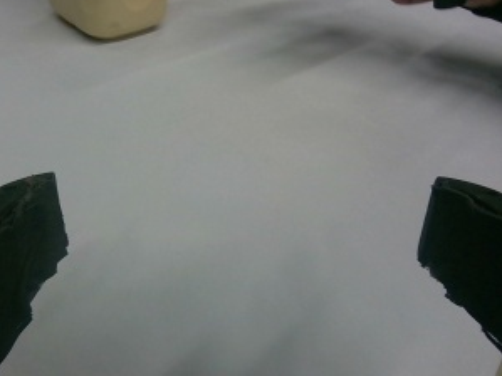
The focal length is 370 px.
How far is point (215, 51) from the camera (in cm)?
31.5
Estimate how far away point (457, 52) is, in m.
0.387
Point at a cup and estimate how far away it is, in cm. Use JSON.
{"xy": [106, 2], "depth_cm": 27.2}
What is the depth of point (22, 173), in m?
0.192
